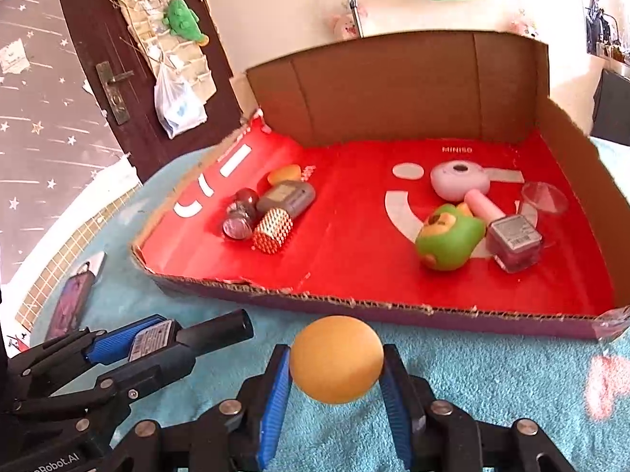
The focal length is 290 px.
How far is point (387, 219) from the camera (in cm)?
23.5
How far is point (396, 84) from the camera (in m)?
0.273
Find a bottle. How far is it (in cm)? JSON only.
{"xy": [189, 329], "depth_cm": 13.5}
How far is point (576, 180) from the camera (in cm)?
16.6
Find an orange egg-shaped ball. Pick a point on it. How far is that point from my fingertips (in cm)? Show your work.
Where the fingertips would meet: pixel (336, 359), depth ≈ 12.9 cm
Orange egg-shaped ball: pixel (336, 358), depth ≈ 10.3 cm
Ahead = object depth − fingertip depth = 10.3 − 12.9 = -2.6 cm
Right of the fingertips ≈ -0.1 cm
Down from the fingertips ≈ -0.8 cm
Distance = √(ahead² + right² + down²) = √((-2.6)² + (-0.1)² + (-0.8)²) = 2.7 cm
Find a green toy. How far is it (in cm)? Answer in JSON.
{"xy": [448, 238], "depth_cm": 16.5}
